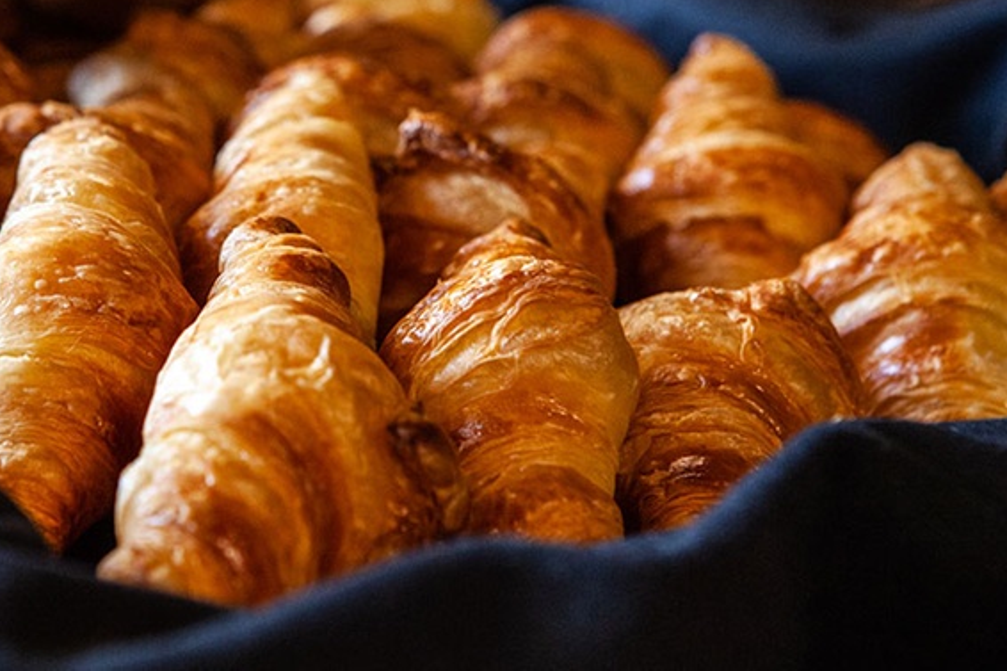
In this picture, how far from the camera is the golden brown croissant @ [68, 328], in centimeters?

~48.7 cm

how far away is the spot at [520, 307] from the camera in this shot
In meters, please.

~0.490 m

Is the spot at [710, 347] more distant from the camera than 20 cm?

yes

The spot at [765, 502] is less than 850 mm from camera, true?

yes

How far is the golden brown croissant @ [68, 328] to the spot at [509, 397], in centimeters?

~9.0 cm

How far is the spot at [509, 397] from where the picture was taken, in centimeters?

~47.8 cm

